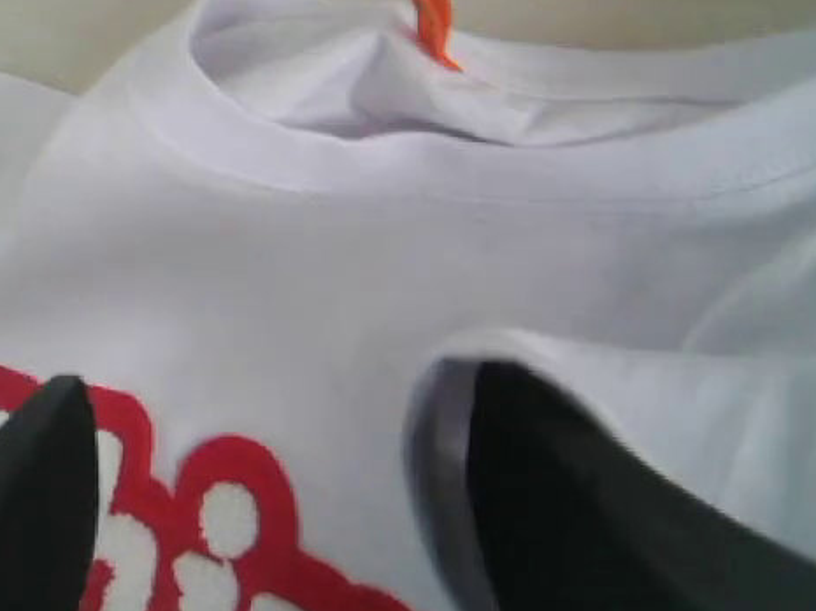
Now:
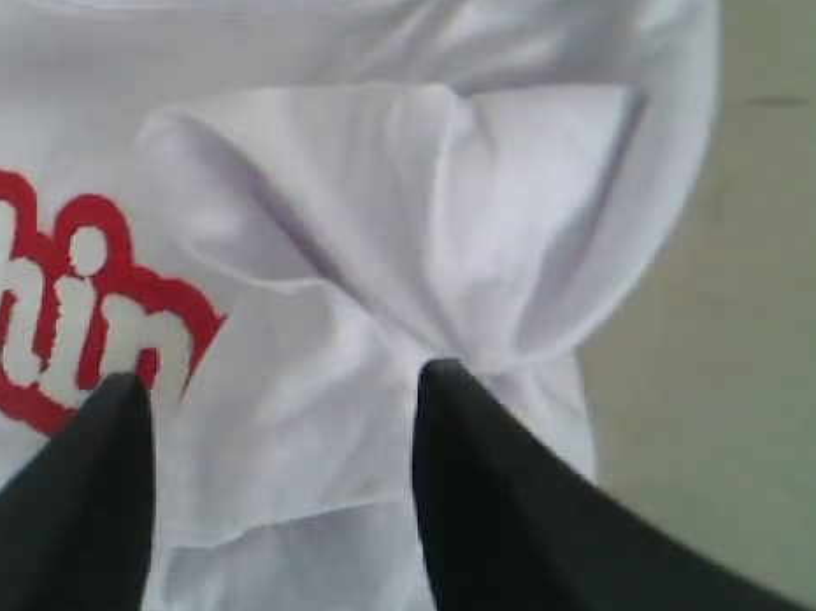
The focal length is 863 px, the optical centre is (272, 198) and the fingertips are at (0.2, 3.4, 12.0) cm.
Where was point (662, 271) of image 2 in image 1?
out of view
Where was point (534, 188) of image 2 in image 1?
out of view
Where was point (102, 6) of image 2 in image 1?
[292, 187]
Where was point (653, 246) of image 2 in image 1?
out of view
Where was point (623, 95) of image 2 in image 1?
out of view
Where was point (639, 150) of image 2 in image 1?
out of view
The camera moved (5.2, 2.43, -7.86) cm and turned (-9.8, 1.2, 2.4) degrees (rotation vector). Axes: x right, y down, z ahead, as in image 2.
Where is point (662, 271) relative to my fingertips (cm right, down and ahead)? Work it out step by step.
Same point in image 1: out of view, so can't triangulate
Estimated depth ≈ 19.4 cm
Right of the camera = (x - centre x) × depth / focal length = (662 - 272) × 19.4 / 863 = 8.8 cm
Down from the camera = (y - centre y) × depth / focal length = (271 - 198) × 19.4 / 863 = 1.6 cm
Offset = (right, down, depth) - fingertips = (8.8, 1.6, 19.4) - (0.2, 3.4, 12.0) = (8.6, -1.8, 7.4) cm
If I closed now, would that point be between the fingertips? no
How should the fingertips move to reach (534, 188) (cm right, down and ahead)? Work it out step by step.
Same point in image 1: out of view, so can't triangulate
Estimated depth ≈ 17.6 cm
Right of the camera = (x - centre x) × depth / focal length = (534 - 272) × 17.6 / 863 = 5.3 cm
Down from the camera = (y - centre y) × depth / focal length = (188 - 198) × 17.6 / 863 = -0.2 cm
Offset = (right, down, depth) - fingertips = (5.3, -0.2, 17.6) - (0.2, 3.4, 12.0) = (5.1, -3.6, 5.6) cm
If I closed now, would that point be between the fingertips? no
